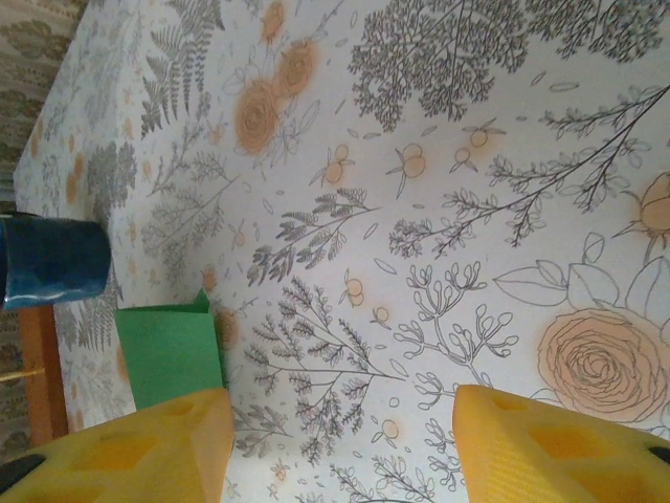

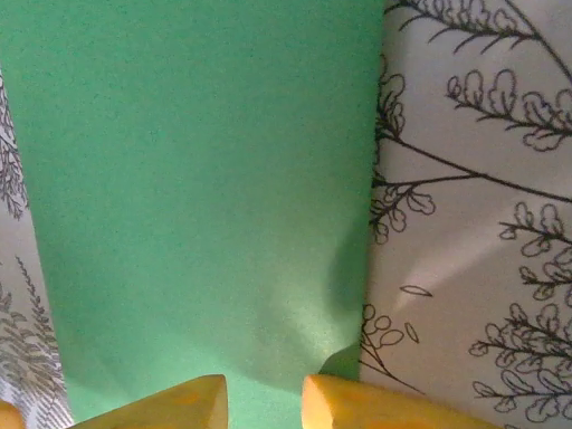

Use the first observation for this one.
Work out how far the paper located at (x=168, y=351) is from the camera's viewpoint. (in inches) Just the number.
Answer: 12
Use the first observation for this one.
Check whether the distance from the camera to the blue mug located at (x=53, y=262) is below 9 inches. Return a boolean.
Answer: false
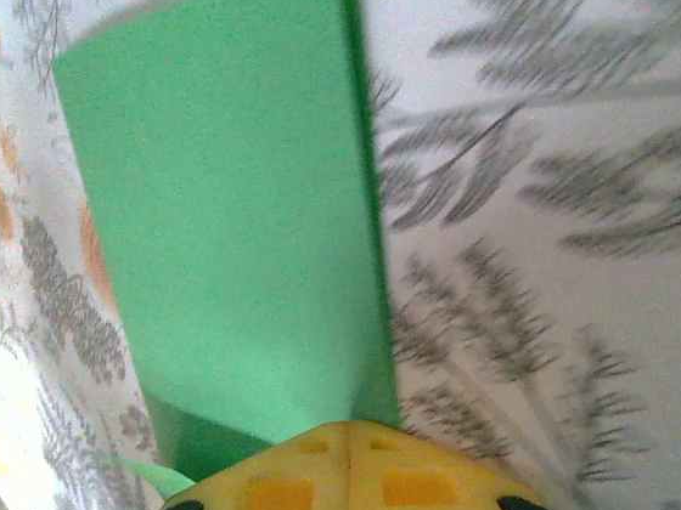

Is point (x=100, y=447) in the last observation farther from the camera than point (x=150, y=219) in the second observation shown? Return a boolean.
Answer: true
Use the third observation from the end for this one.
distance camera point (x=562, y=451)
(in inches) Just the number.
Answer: 3
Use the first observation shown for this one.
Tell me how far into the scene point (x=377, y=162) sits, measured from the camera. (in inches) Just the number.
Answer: 8
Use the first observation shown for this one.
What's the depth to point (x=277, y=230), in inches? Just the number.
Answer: 10
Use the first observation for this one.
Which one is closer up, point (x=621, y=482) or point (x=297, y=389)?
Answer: point (x=621, y=482)
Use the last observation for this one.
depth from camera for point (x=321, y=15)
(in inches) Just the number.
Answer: 3
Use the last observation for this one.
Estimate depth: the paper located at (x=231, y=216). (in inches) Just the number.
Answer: 4
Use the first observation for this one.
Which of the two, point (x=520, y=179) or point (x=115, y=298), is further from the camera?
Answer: point (x=115, y=298)
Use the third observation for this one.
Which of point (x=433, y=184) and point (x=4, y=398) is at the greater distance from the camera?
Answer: point (x=4, y=398)
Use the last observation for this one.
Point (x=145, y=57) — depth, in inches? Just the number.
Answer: 4
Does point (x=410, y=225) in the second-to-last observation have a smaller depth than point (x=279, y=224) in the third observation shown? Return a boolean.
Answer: true
